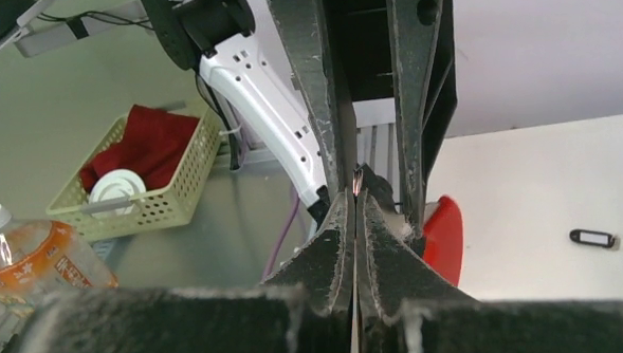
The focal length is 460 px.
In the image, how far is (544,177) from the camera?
0.607 m

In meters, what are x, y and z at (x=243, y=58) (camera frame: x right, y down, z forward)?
(-0.071, -0.126, 0.489)

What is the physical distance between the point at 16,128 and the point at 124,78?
35.8 cm

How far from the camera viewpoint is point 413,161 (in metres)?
0.159

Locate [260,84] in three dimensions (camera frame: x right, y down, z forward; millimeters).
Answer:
(-53, -99, 489)

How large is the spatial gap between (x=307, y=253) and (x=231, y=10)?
440 mm

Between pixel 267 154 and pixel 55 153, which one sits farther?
pixel 55 153

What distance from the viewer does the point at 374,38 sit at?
0.583 ft

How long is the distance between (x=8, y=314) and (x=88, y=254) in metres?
0.195

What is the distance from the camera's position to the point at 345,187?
164 mm

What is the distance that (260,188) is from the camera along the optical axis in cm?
77.7

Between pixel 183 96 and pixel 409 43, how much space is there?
33.40 inches

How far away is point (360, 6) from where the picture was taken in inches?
6.78

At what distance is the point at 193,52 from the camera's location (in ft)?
1.575

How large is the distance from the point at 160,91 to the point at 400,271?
3.076ft

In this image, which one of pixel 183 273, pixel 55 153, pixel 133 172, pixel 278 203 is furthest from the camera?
pixel 55 153

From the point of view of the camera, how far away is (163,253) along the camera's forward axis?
723 mm

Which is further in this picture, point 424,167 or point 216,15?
point 216,15

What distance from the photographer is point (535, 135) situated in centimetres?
67.4

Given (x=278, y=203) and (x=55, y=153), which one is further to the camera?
(x=55, y=153)

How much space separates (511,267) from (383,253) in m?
0.488

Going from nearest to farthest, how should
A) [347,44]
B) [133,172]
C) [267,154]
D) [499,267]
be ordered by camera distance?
[347,44] < [499,267] < [133,172] < [267,154]

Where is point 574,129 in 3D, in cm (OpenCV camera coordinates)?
(40.5, -7.2, 65.7)
